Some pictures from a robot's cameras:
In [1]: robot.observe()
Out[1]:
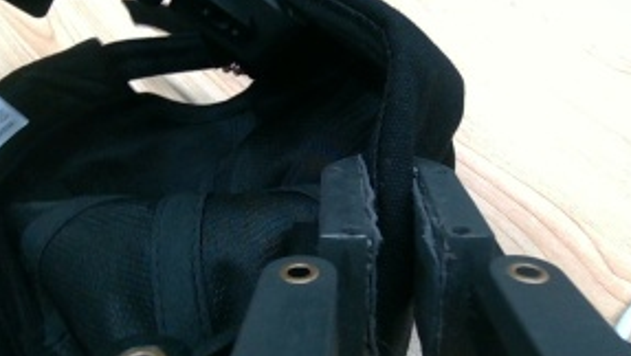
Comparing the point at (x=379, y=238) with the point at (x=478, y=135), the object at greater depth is the point at (x=478, y=135).
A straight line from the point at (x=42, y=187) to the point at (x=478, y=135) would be 21 cm long.
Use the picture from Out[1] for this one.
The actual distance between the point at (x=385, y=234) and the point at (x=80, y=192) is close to 16 cm.
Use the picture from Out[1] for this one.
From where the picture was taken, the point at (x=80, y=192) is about 21 cm away.
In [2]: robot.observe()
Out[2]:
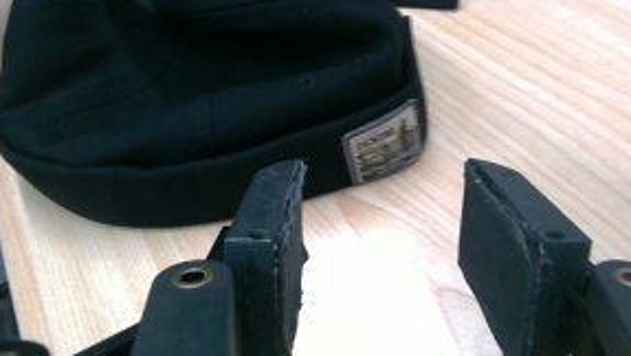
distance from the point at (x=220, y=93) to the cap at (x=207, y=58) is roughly 2 cm
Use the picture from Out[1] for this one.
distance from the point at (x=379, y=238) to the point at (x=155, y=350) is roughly 4 cm
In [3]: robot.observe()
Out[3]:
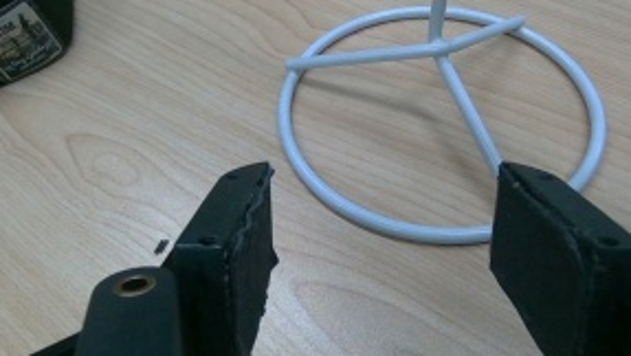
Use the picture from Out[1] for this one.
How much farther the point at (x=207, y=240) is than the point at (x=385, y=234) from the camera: 3 cm.
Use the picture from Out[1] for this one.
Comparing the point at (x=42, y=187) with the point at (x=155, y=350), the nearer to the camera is the point at (x=155, y=350).
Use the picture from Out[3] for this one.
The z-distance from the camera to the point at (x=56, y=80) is 24 cm.
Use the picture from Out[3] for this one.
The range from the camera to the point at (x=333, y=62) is 21 cm.
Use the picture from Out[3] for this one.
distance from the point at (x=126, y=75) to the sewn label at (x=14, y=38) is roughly 5 cm
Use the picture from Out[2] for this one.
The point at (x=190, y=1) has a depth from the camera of 19 cm.
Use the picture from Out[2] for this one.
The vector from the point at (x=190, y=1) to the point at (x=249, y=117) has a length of 5 cm.
